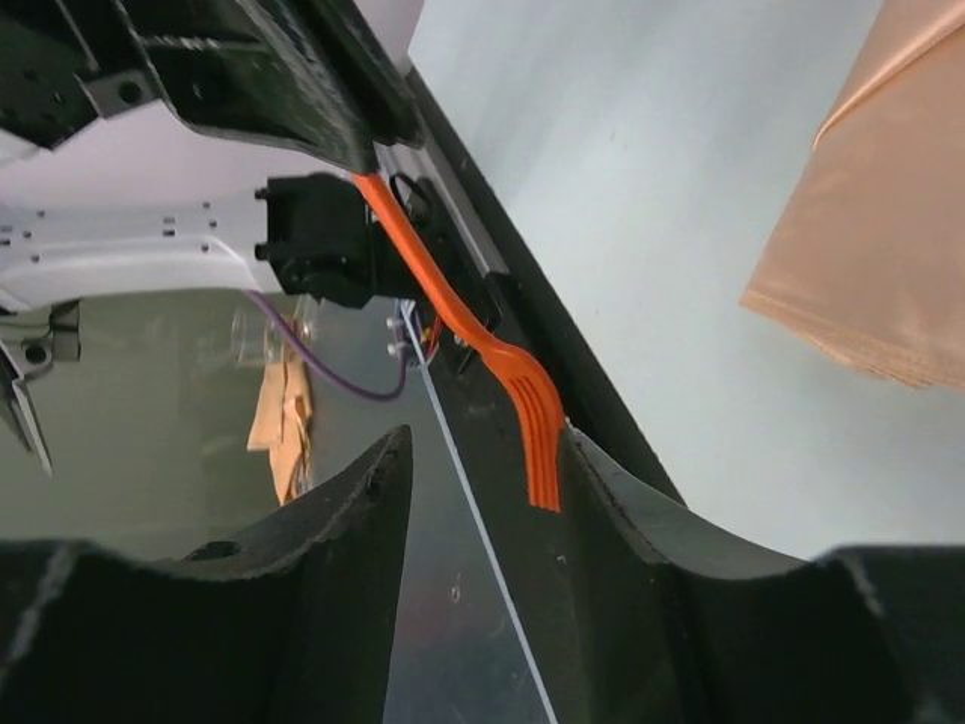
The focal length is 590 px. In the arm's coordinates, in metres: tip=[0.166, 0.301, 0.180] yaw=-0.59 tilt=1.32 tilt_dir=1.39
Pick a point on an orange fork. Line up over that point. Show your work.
Orange fork: pixel (523, 377)
Spot straight below the gripper: (826, 451)
Error right in the picture ≈ -0.005 m
Error up in the picture ≈ 0.017 m
Picture right, in the arm's axes = (cos(yaw), sin(yaw)) = (cos(-0.59), sin(-0.59)) = (0.831, -0.556)
Picture up, in the arm's axes = (-sin(yaw), cos(yaw)) = (0.556, 0.831)
Move = error right × picture right + error up × picture up = -0.005 × (0.831, -0.556) + 0.017 × (0.556, 0.831) = (0.005, 0.017) m
Goal = tip + move = (0.166, 0.301) + (0.005, 0.017) = (0.171, 0.318) m
Distance to move = √(0.005² + 0.017²) = 0.018 m
Already lined up (within 0.02 m)? 0.018 < 0.02, so yes
